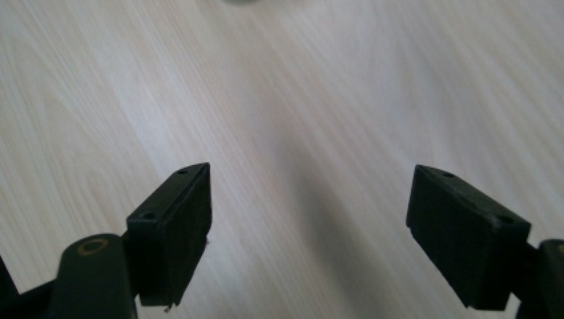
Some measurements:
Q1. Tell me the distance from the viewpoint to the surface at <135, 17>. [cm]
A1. It's 17 cm away.

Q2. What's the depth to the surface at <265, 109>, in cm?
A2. It's about 16 cm away.

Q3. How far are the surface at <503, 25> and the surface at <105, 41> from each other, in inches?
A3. It comes to 9 in.

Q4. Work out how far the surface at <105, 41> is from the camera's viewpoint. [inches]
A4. Looks like 7 in.

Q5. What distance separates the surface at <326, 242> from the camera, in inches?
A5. Its depth is about 6 in.

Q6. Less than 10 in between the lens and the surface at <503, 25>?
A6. Yes

